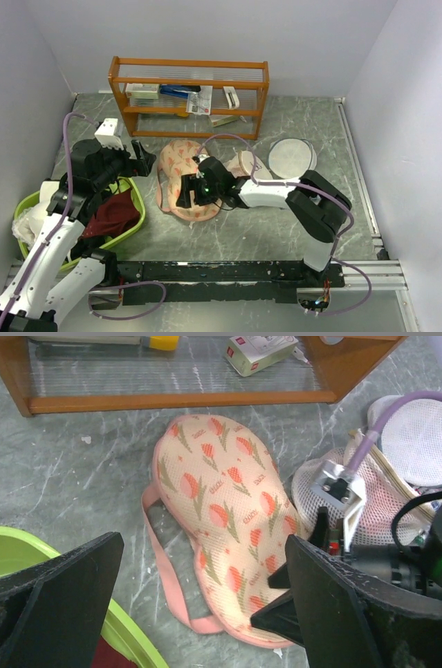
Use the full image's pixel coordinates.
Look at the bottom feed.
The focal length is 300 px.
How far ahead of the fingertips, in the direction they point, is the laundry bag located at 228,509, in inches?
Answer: 5.4 inches
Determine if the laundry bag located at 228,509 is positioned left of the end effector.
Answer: no
